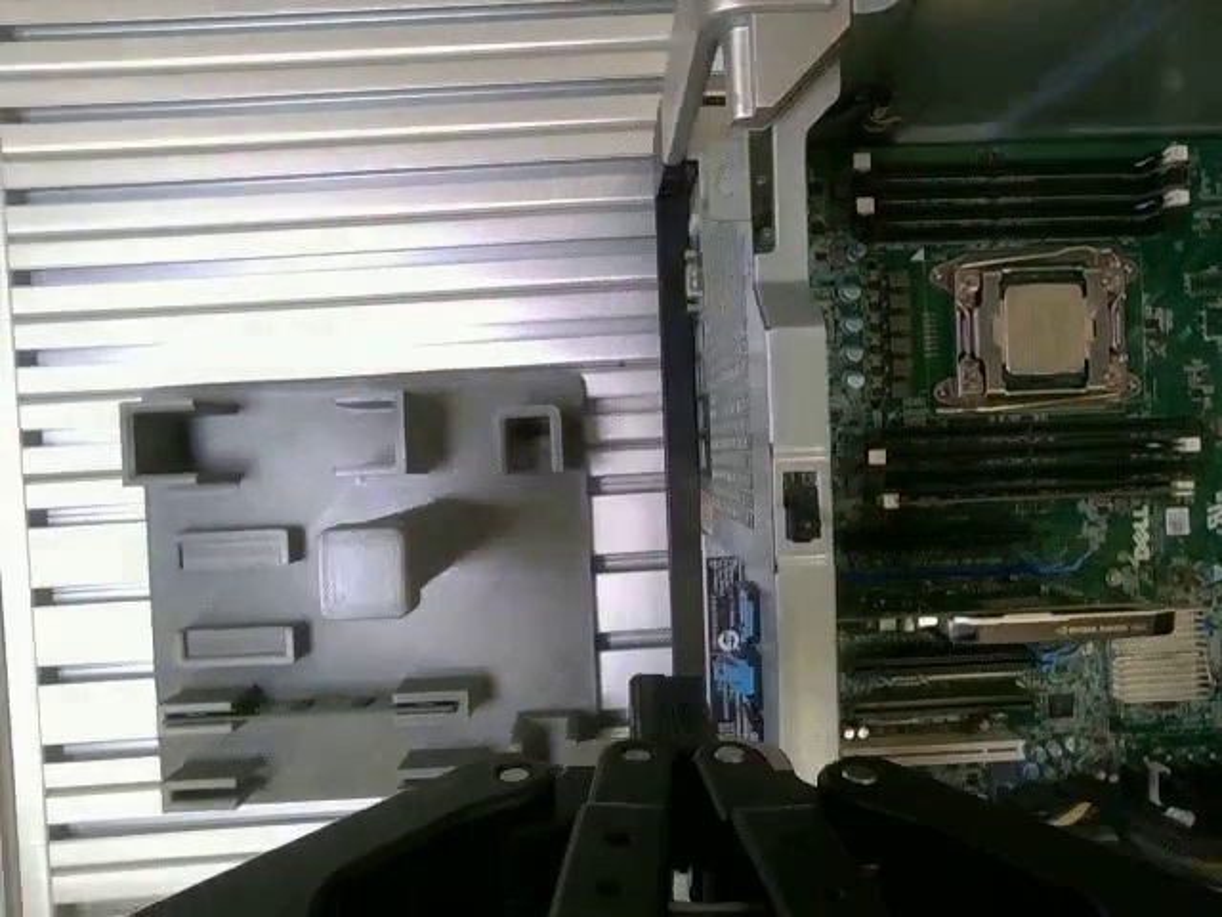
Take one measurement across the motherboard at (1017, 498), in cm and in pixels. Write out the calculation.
Real size ≈ 30.8 cm
Edges: (1014, 144), (1021, 785)
Size in pixels = √((1021 - 1014)² + (785 - 144)²) = 641 px
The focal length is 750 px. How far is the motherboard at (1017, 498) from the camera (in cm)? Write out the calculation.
Distance from the camera = focal length × real size / size in pixels = 750 × 30.8 / 641 = 36.0 cm
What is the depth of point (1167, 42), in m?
0.276
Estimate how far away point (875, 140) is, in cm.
35.3
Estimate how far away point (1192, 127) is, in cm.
35.1
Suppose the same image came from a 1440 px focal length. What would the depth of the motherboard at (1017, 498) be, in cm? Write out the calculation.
Distance from the camera = focal length × real size / size in pixels = 1440 × 30.8 / 641 = 69.2 cm
